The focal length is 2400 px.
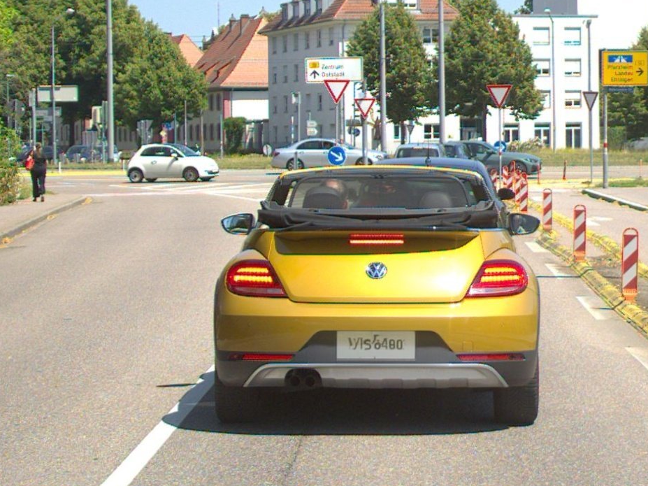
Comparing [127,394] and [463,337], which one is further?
[127,394]

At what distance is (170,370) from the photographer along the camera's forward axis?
17.3 meters

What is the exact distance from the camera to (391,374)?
11964mm

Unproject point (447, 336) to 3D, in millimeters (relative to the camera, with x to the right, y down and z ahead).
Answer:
(620, 471, 12077)

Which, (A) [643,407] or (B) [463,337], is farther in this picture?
(A) [643,407]

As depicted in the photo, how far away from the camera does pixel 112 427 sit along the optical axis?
45.2 ft

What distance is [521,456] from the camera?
12.3 metres

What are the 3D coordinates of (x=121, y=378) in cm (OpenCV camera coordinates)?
(-139, 93, 1661)

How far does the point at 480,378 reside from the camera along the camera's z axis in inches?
478

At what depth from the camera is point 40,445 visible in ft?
42.7

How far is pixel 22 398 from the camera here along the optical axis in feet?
51.1

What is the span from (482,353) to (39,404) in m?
3.97

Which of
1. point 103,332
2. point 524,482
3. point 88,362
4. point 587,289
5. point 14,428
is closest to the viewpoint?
point 524,482

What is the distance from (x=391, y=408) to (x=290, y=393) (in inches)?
20.3

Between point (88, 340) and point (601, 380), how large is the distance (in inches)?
212

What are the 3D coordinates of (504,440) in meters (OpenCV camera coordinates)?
(0.96, 1.05, 12.80)

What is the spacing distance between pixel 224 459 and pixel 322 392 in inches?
28.7

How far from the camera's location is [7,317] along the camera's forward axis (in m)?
22.9

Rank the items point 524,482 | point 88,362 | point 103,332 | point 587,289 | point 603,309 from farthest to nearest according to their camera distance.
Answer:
1. point 587,289
2. point 603,309
3. point 103,332
4. point 88,362
5. point 524,482

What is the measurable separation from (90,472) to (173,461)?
1.74ft

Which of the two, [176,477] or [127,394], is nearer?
[176,477]

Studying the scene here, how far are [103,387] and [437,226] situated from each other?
425 centimetres

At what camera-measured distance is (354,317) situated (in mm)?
12192
